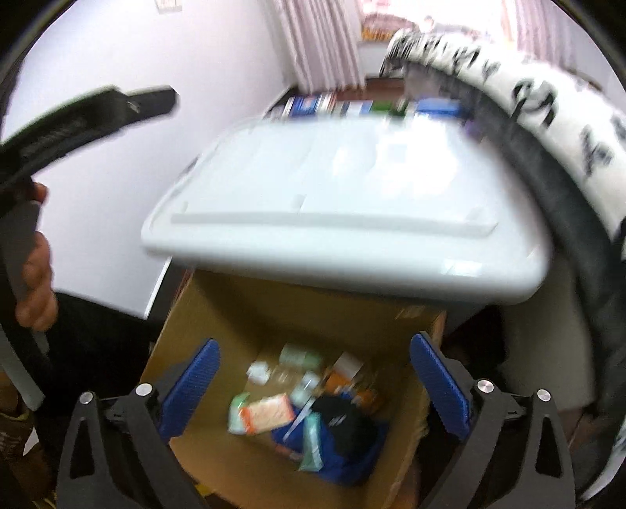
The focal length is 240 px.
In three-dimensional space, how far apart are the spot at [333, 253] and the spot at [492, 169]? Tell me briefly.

That's roughly 29.6 cm.

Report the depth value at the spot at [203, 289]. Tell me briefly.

Its depth is about 37.0 cm.

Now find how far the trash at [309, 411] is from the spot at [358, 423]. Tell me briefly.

I get 10.4 cm.

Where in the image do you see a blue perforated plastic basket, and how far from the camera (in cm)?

The camera can't see the blue perforated plastic basket from here.

